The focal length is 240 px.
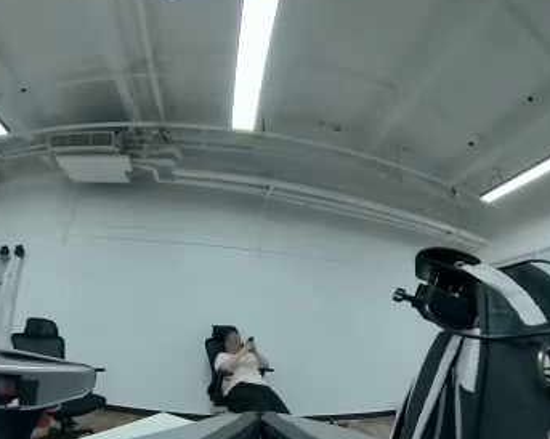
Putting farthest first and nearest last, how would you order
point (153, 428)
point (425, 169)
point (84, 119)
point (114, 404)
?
point (425, 169), point (84, 119), point (114, 404), point (153, 428)

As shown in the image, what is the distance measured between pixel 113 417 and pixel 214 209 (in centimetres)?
280.8

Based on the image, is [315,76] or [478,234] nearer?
[315,76]

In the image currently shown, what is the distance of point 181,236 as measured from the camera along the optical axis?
2913mm

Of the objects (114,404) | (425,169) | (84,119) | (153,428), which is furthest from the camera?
(425,169)

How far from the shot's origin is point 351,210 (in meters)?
3.185

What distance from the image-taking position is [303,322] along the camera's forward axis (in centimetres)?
278.5

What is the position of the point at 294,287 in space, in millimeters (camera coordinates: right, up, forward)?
(250, -848, 2955)

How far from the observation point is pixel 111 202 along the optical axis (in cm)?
290.1

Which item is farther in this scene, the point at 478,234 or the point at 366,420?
the point at 478,234

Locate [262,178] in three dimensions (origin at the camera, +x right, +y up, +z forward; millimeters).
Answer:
(-142, 465, 2806)

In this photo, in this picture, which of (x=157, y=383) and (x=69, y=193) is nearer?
(x=157, y=383)

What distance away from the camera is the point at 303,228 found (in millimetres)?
3350

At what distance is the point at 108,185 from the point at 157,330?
211.5 cm

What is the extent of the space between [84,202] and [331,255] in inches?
136.16

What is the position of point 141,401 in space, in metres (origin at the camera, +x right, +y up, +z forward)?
(-1.529, -1.968, 1.962)

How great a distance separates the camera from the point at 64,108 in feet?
8.445

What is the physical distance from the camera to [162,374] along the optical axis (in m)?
2.160

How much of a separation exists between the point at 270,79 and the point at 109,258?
9.349 feet

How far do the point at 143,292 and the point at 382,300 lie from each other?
318.9 cm

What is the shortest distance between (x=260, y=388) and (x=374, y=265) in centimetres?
238.3

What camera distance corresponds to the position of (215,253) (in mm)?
2911

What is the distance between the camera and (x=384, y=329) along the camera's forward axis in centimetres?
297.7
